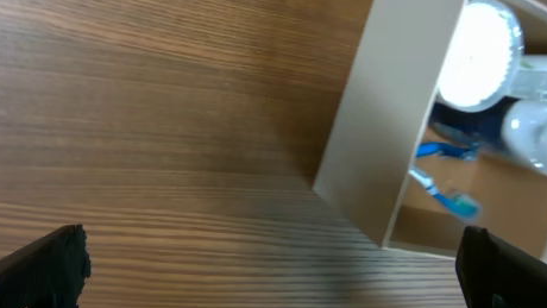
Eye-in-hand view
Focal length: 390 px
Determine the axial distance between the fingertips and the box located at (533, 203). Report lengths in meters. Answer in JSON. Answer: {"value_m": 0.202}
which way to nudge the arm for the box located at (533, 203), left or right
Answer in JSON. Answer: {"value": "right"}
